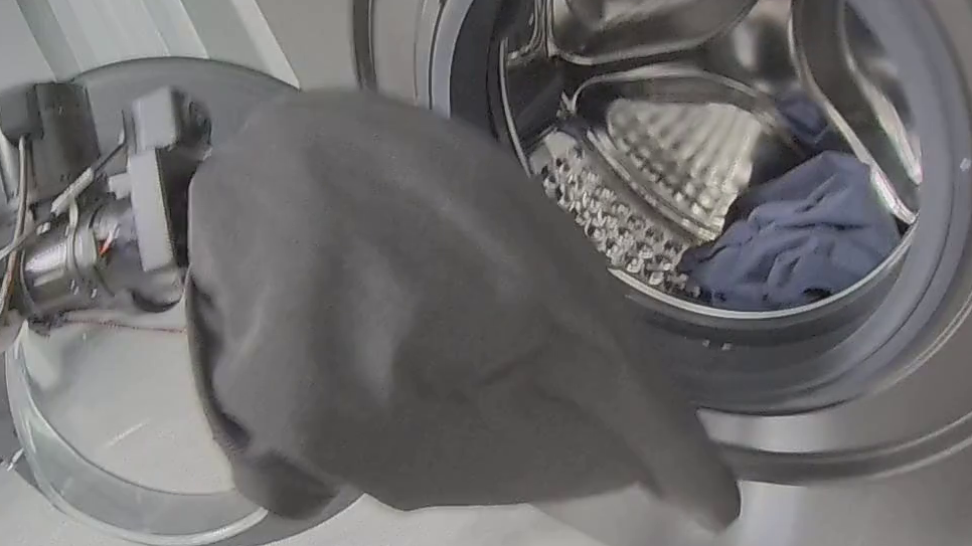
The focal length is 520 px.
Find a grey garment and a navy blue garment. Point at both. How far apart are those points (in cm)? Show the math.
Grey garment: at (411, 329), depth ≈ 14.1 cm
Navy blue garment: at (806, 232), depth ≈ 34.9 cm
Gap in the image plane ≈ 31.0 cm
Depth gap = 34.9 - 14.1 = 20.8 cm
Distance = √(gap in the image plane² + depth gap²) = √(31.0² + 20.8²) = 37.3 cm
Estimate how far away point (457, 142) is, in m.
0.160
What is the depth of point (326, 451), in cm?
13.6
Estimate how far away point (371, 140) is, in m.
0.158
